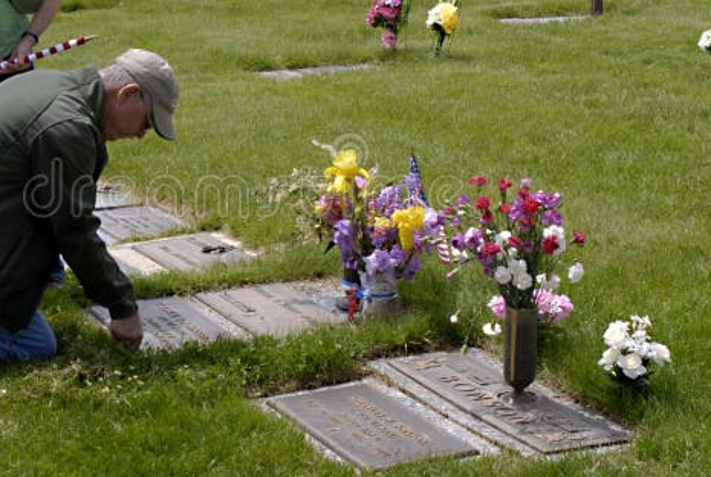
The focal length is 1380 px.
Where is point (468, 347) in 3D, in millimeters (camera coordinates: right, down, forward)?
(459, 444, 5697)

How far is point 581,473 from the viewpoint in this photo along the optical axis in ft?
14.9

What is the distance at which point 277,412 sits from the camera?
5.05 metres

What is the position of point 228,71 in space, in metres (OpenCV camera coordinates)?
(-1.01, -1.34, 10.95)

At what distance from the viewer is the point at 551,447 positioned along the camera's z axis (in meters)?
4.78

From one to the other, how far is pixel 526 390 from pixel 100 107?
1.91 meters

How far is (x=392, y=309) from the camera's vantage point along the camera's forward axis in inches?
233

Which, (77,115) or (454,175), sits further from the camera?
(454,175)

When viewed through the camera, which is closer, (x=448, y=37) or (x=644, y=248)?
(x=644, y=248)

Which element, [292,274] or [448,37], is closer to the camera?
[292,274]

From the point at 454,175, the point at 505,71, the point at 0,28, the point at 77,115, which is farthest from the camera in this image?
the point at 505,71

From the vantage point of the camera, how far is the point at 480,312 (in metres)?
5.83

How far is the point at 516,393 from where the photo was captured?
519cm

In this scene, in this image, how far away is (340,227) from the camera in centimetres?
582

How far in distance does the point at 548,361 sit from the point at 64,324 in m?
1.97

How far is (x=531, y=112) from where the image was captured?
9.34m

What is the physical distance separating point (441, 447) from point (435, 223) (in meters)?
1.21

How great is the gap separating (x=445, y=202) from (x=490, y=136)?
169cm

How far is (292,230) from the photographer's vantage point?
696 centimetres

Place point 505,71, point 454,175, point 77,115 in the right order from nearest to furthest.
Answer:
point 77,115
point 454,175
point 505,71

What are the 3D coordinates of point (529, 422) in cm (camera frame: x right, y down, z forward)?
(61, 65, 497)

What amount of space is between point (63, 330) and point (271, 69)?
19.1 feet

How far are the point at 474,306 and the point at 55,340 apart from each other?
1.75 m
